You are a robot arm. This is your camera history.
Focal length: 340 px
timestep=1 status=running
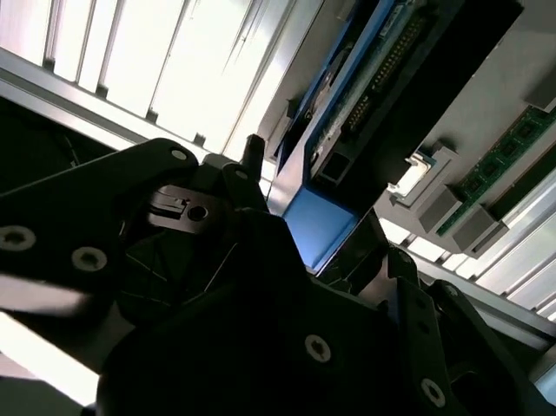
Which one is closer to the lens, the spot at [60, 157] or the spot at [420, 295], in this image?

spot at [420, 295]

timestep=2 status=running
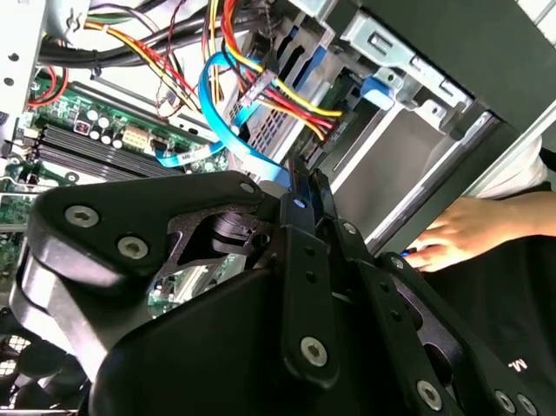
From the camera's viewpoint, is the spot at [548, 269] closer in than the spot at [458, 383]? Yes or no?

no

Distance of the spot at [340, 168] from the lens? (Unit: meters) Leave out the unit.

0.205

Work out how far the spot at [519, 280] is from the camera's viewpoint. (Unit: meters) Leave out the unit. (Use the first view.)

0.320

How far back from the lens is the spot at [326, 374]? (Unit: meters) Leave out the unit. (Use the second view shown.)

0.062

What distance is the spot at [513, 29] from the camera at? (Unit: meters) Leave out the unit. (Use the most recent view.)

0.150

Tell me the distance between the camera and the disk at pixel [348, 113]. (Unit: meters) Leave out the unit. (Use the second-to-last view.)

0.104

